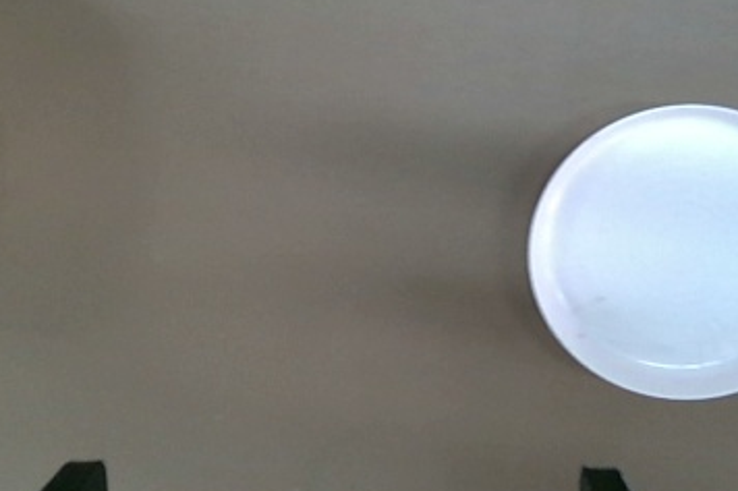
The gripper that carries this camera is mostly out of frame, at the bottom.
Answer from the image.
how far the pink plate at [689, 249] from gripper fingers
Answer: It measures 38.0 cm.
